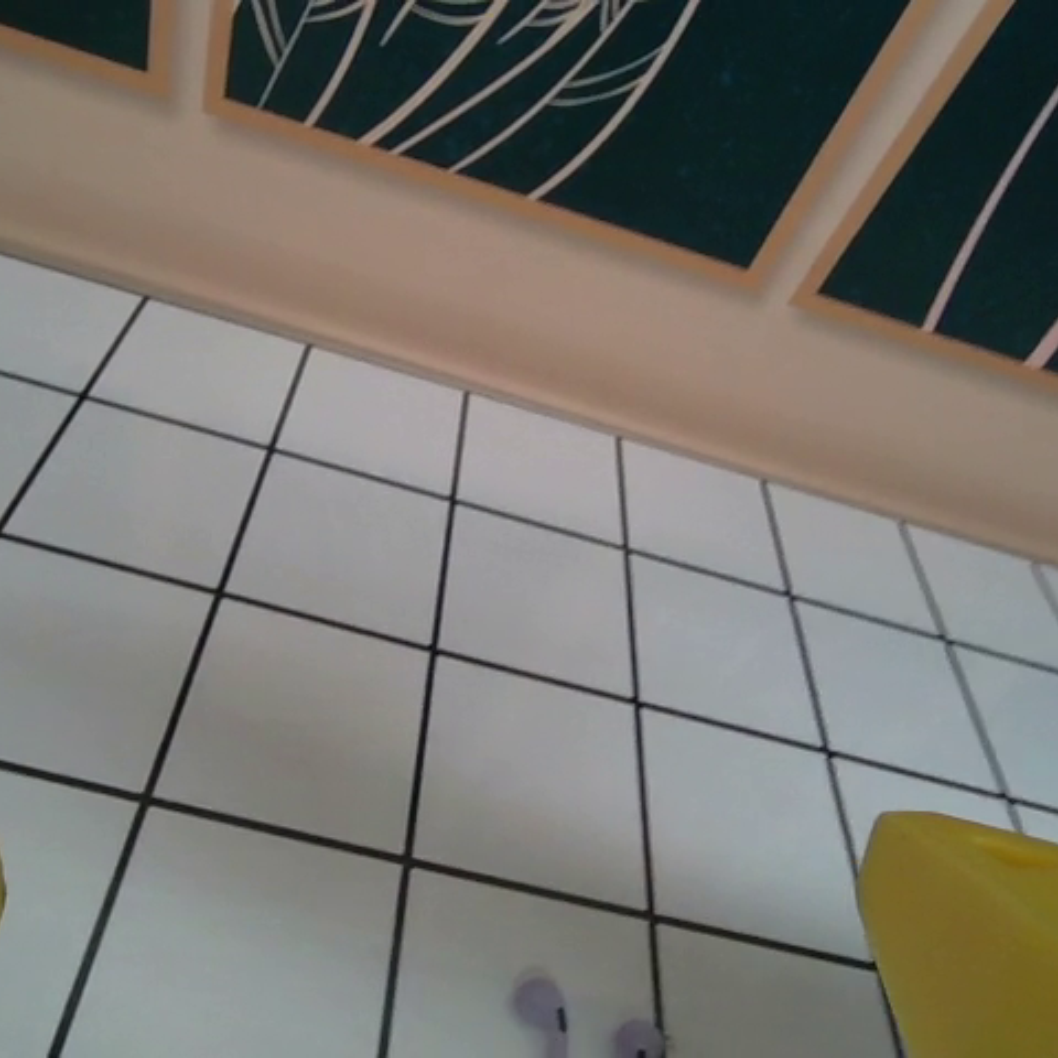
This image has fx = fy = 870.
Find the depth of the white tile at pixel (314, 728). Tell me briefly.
Estimated at 35.6 centimetres.
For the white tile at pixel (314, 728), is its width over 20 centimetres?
no
